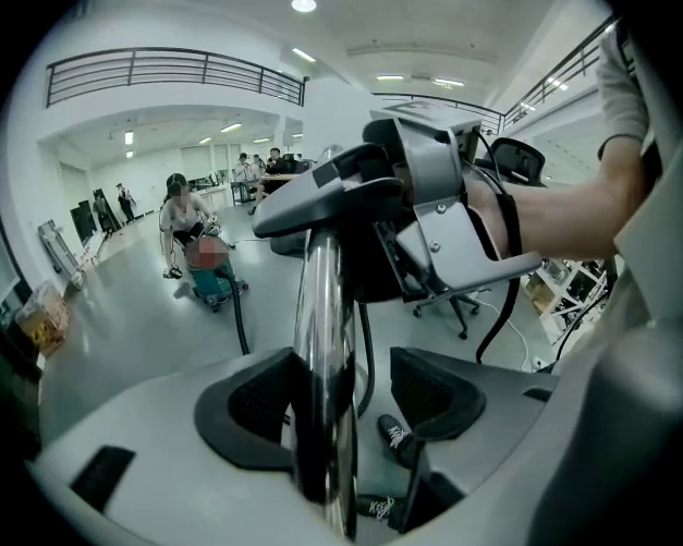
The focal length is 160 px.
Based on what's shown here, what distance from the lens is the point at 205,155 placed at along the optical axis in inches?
189.90

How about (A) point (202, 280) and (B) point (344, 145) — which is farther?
(B) point (344, 145)

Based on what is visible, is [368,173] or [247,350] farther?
[247,350]

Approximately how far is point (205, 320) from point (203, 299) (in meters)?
0.26

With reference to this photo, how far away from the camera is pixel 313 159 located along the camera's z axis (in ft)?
14.08

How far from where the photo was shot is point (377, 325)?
3.636 feet

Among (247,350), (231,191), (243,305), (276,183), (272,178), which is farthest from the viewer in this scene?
(231,191)

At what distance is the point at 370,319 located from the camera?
114.5 centimetres

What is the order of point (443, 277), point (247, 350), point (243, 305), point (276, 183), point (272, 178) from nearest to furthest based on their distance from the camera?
point (443, 277)
point (247, 350)
point (243, 305)
point (272, 178)
point (276, 183)

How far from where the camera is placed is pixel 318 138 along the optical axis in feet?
12.88

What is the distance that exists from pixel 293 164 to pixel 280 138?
139.5 cm

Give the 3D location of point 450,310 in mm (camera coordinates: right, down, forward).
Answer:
(942, 326, 1255)

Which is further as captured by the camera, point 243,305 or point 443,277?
point 243,305

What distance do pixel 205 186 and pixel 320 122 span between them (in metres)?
5.84

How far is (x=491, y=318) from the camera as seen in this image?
1176 millimetres

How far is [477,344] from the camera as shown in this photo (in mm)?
968

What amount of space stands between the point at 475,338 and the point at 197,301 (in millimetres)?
2223

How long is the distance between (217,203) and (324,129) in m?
3.51

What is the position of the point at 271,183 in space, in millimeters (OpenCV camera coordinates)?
(-1376, -1757, 2848)

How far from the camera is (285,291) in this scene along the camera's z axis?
1308 millimetres

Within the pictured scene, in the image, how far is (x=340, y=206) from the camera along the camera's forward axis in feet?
0.37

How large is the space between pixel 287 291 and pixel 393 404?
1.08 m

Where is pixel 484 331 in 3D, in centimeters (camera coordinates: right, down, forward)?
(117.6, 49.4, 106.3)
